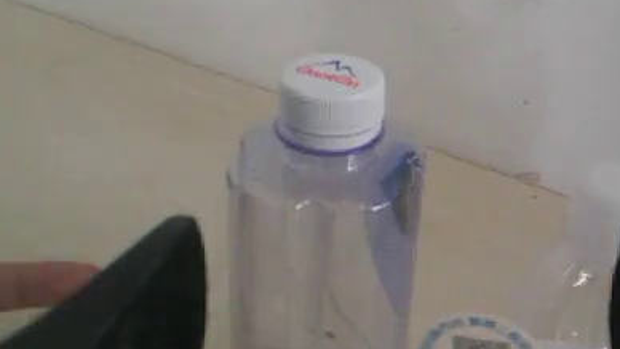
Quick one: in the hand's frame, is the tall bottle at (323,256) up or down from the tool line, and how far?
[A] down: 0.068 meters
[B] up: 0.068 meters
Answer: A
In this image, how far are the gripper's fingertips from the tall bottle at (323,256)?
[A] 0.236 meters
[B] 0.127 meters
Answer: B
